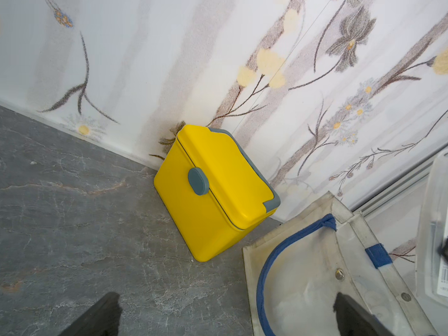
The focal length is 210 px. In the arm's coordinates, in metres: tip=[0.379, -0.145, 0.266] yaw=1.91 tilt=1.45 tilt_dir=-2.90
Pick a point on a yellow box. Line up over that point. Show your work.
Yellow box: at (216, 194)
Spot straight below the gripper: below the image
Gap right in the image: about 0.061 m
Gap up in the image: about 0.225 m
Image right, in the arm's axes = (cos(yaw), sin(yaw)) = (cos(1.91), sin(1.91)) = (-0.333, 0.943)
Image up, in the arm's axes = (-sin(yaw), cos(yaw)) = (-0.943, -0.333)
Move = gap right * image right + gap up * image up = 0.061 * (-0.333, 0.943) + 0.225 * (-0.943, -0.333) = (-0.232, -0.017) m
Target = tip + move = (0.379, -0.145) + (-0.232, -0.017) = (0.147, -0.162) m
Length of the move = sqrt((-0.232)^2 + (-0.017)^2) = 0.233 m
Lined up before moving (within 0.02 m)? 0.233 >= 0.02, so no
